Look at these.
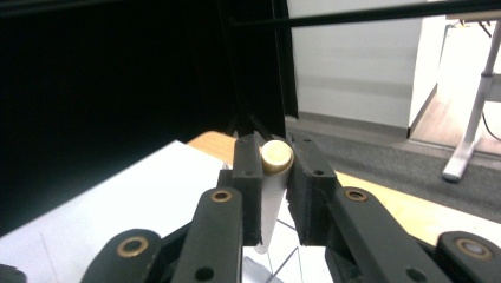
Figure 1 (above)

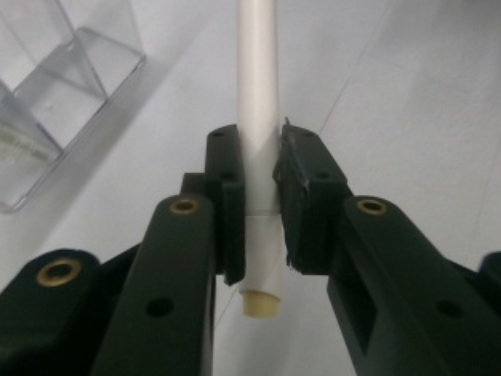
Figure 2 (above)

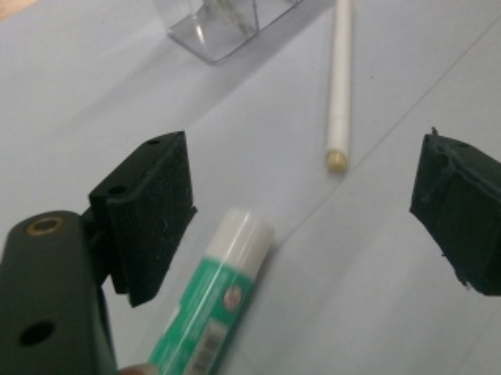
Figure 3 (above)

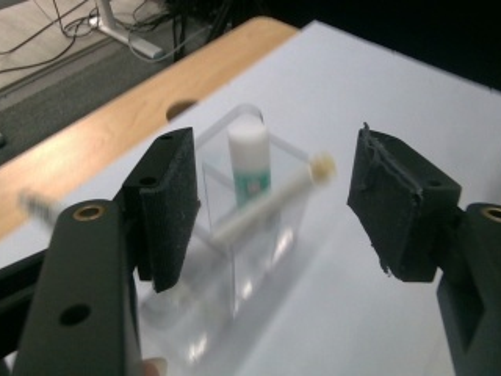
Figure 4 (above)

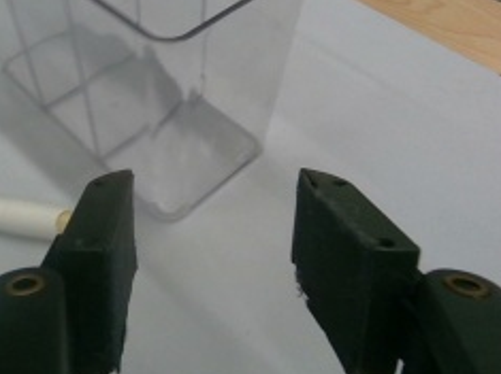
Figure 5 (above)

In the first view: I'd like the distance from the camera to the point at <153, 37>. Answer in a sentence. In camera coordinates, the point at <153, 37> has a depth of 1.10 meters.
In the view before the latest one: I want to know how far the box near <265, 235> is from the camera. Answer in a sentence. In camera coordinates, the box near <265, 235> has a depth of 0.19 meters.
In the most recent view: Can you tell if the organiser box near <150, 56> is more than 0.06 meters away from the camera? yes
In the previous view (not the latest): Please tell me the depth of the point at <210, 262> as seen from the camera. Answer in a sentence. Relative to the camera, the point at <210, 262> sits at a depth of 0.15 meters.
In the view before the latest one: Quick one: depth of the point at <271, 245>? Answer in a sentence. The point at <271, 245> appears at a camera distance of 0.22 meters.
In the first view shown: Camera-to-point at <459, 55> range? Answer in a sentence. The depth at the point at <459, 55> is 2.52 meters.
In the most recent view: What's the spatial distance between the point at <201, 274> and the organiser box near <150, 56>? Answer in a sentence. Measured in 3D, the distance from the point at <201, 274> to the organiser box near <150, 56> is 0.08 meters.
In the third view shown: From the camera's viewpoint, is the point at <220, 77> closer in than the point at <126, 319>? no
